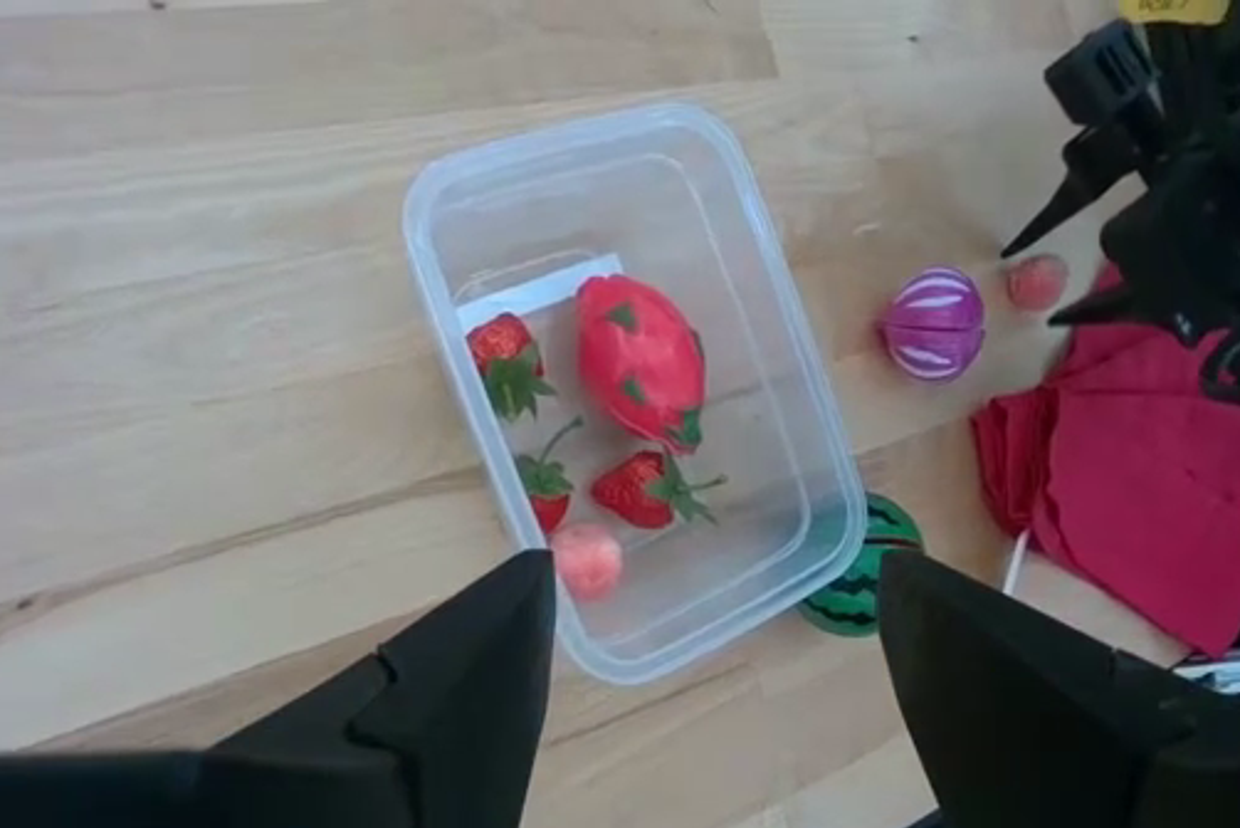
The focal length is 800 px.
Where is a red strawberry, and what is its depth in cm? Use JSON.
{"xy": [640, 490], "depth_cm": 31.3}
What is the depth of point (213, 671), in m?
0.279
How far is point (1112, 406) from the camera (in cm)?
43.2
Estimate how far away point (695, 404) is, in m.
0.307
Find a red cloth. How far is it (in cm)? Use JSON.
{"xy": [1125, 465], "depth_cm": 44.0}
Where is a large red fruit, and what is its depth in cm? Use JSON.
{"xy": [640, 354], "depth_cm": 29.8}
